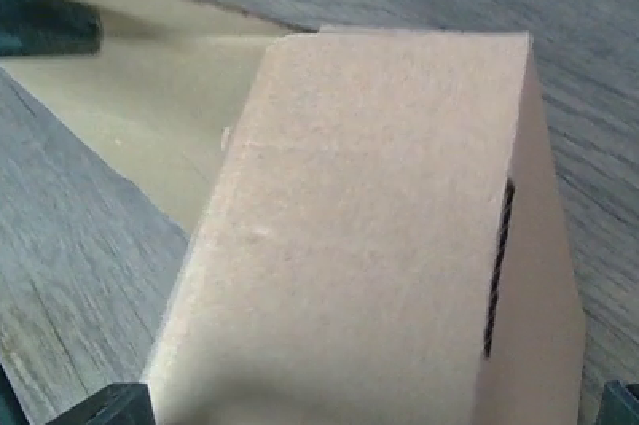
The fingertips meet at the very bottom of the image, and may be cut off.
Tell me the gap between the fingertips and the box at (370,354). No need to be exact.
0.01 m
